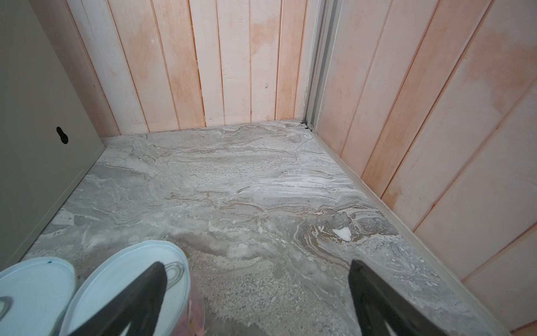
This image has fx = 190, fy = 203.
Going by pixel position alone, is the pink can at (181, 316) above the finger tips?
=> no
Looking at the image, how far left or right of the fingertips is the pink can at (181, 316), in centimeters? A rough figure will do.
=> left by 5 cm
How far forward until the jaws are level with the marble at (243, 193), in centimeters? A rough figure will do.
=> 17 cm
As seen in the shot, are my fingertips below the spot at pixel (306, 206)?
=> yes
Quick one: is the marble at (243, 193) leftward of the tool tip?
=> yes
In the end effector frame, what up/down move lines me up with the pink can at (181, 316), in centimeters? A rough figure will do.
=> down by 5 cm
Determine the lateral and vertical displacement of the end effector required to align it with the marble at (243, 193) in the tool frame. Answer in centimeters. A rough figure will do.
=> left by 2 cm; down by 8 cm
